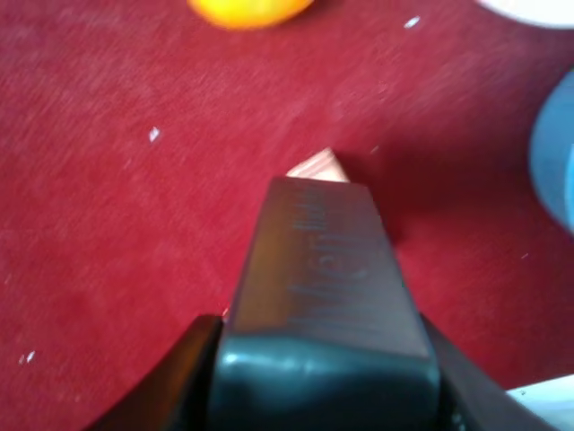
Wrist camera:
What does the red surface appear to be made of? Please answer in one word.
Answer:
Fabric
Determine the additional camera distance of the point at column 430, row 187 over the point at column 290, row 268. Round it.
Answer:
Something like 0.20 metres.
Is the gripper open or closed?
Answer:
The gripper appears to be closed around a dark block.
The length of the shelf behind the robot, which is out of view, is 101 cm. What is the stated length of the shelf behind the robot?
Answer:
101 cm
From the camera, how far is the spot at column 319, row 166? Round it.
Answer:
I'd estimate 0.28 metres.
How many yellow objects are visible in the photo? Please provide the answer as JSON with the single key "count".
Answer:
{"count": 1}
